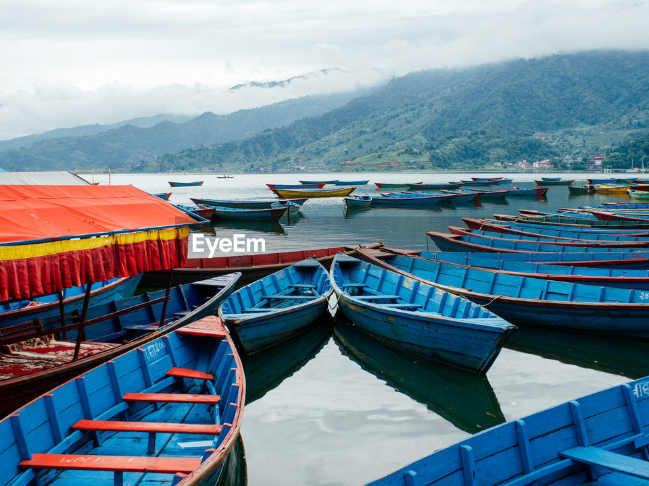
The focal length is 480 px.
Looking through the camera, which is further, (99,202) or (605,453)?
(99,202)

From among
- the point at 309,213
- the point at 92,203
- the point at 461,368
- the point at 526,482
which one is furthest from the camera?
the point at 309,213

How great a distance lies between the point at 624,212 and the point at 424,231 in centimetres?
1182

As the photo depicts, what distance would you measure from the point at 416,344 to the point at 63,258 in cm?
702

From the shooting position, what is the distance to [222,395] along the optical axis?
6.91m

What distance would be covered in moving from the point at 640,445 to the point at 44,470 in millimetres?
6950

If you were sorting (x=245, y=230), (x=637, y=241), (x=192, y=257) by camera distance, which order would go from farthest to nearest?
(x=245, y=230)
(x=192, y=257)
(x=637, y=241)

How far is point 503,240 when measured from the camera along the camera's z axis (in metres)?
18.8

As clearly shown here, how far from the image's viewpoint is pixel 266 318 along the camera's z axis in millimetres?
10494

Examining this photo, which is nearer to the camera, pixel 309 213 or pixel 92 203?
pixel 92 203

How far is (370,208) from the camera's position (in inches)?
1976

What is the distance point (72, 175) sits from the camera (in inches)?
528

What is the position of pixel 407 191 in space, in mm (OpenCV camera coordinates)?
(12696, -7902, 74030)

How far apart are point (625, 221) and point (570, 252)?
41.1 feet

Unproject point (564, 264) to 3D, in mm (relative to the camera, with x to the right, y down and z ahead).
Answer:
(7253, 666, 14846)

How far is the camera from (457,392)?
927cm

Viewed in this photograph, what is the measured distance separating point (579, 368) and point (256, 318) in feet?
22.5

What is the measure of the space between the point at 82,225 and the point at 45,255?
2.90 feet

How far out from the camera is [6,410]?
6817 millimetres

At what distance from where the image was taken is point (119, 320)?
34.4 ft

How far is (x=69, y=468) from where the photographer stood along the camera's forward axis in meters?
4.93

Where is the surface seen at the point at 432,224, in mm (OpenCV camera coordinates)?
(8284, -1432, 37439)
